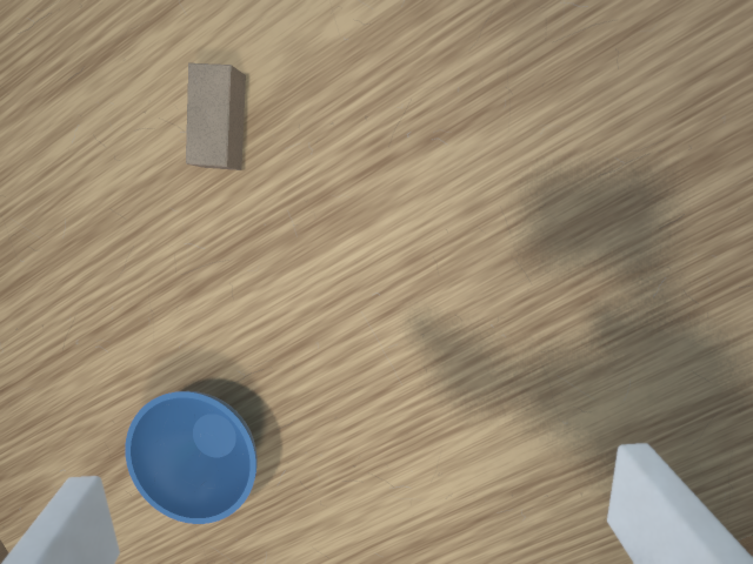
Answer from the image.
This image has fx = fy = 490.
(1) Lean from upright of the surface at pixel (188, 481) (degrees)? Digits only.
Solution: 39
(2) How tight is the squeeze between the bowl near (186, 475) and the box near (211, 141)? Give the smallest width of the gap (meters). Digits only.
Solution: 0.138
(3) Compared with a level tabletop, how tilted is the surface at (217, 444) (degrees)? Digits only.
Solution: 0
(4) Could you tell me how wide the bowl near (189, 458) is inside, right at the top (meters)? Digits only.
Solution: 0.079
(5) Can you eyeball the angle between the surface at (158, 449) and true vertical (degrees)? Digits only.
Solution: 37
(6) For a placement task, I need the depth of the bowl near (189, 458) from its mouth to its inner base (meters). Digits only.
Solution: 0.033
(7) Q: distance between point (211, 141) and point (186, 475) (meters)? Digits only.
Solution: 0.219
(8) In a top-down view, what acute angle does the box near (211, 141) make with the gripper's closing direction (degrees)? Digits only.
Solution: 83
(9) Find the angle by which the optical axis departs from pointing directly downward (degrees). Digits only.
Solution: 11
